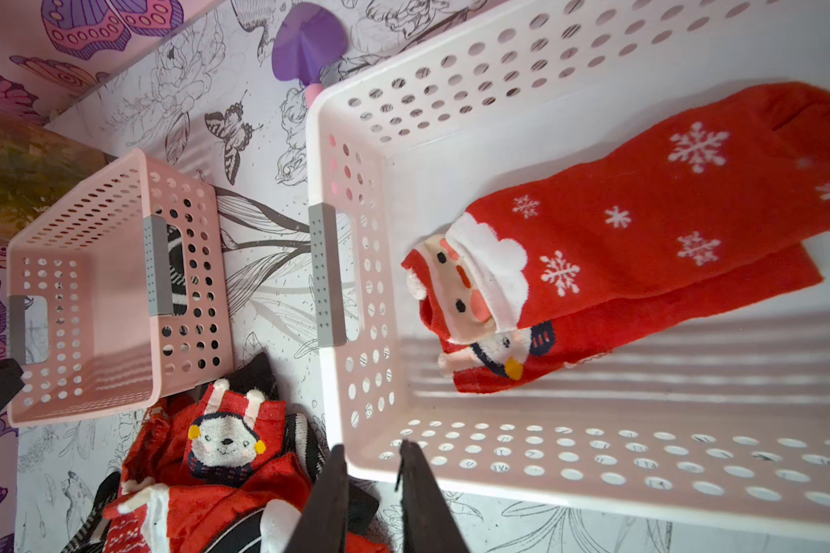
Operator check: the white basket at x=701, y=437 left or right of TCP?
Right.
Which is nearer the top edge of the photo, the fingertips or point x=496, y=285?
Point x=496, y=285.
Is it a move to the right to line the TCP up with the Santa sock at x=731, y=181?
Yep.
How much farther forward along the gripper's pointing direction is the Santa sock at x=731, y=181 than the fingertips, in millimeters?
93 mm.
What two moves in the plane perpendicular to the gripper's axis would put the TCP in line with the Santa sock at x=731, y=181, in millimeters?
Right: 165 mm, up: 56 mm.
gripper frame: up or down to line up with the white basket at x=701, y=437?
Down.
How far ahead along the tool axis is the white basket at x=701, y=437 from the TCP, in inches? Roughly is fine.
2 in.
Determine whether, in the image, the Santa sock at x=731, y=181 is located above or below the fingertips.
Above.
